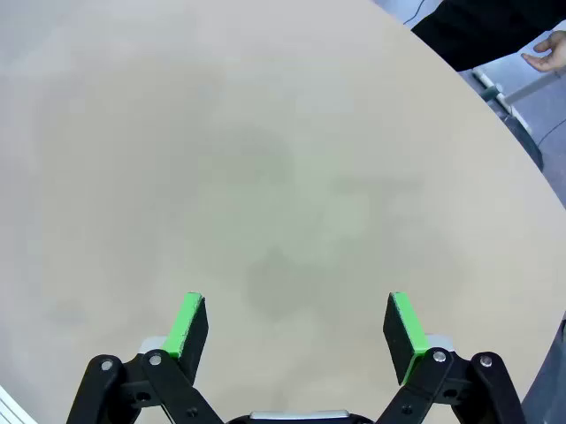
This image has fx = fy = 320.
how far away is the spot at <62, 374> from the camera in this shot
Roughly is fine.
9 inches
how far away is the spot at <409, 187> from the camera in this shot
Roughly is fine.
11 inches
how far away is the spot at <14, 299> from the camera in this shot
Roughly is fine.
9 inches
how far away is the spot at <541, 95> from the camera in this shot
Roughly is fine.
61 inches
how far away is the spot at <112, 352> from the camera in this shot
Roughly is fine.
9 inches
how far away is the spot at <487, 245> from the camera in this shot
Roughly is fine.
12 inches
